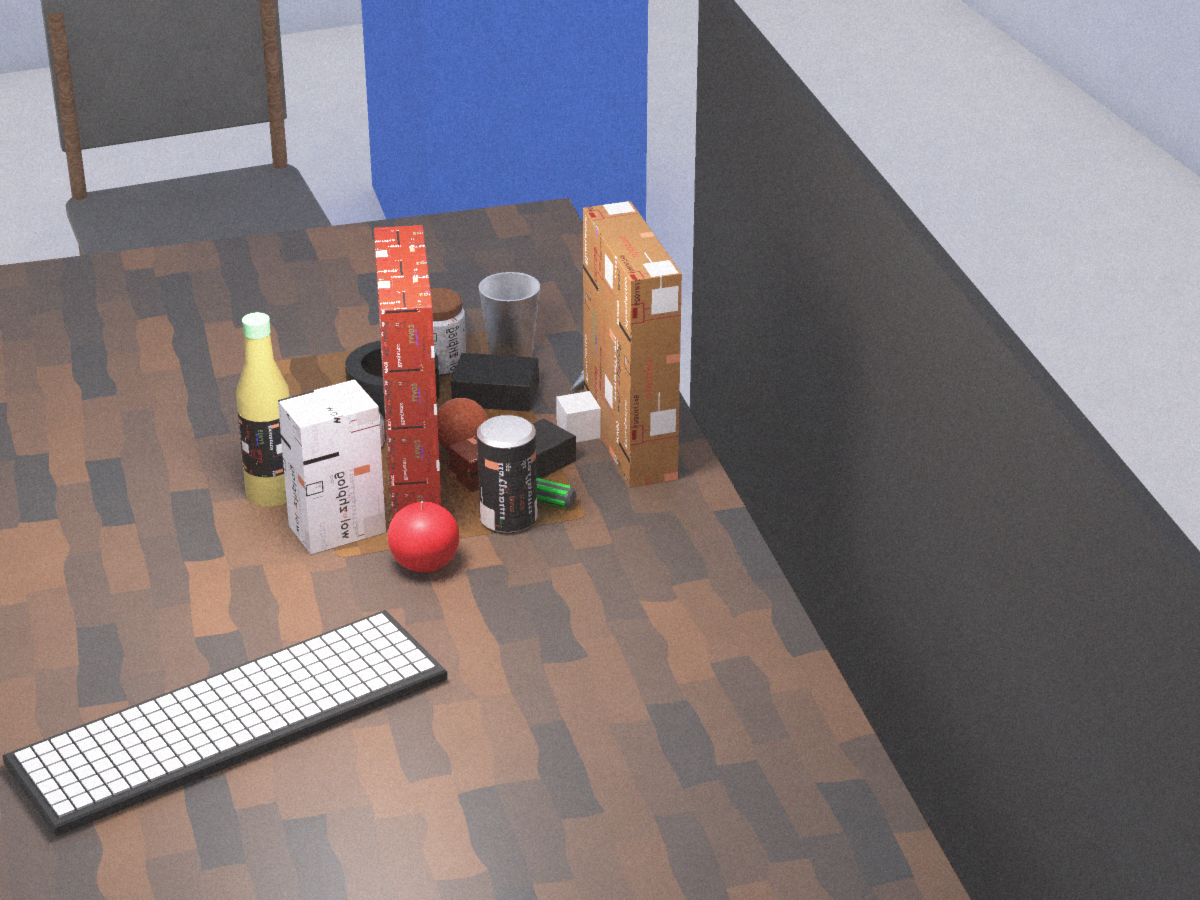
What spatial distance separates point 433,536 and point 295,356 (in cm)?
53.9

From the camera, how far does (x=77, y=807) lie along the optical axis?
2242 mm

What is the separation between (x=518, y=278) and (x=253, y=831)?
96.8 cm

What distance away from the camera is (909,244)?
8.609 ft

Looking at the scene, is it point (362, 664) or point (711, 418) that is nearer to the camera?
point (362, 664)

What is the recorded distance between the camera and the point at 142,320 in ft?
10.124

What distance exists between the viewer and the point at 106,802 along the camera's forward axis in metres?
2.253

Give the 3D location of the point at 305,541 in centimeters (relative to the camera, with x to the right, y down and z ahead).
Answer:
(-33.1, 10.3, 263.3)

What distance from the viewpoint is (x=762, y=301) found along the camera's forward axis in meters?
3.200

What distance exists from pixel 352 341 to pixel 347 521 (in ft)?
1.526

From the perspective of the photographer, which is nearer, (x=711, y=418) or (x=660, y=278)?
(x=660, y=278)

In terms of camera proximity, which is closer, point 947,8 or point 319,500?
point 319,500

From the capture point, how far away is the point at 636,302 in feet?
8.575

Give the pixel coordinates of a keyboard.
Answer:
(220, 721)

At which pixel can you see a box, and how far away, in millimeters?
[496,381], 2877 millimeters

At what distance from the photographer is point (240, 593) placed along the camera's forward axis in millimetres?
2567

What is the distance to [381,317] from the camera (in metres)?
2.500

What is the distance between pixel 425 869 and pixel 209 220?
2.277 metres

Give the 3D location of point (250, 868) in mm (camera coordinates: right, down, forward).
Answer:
(-327, 392, 2195)
